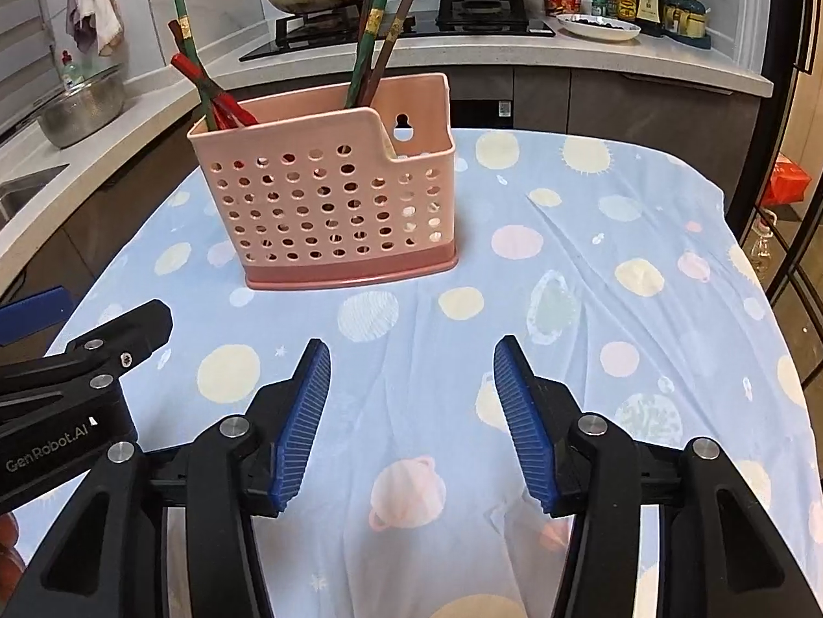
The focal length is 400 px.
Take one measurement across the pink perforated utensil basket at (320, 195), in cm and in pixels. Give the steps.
Real size ≈ 15.8 cm
Edges: (314, 88), (341, 285)
Size in the image = √((341 − 314)² + (285 − 88)²) = 199 px
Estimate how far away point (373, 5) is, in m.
0.243
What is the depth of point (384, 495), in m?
0.195
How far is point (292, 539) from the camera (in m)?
0.174
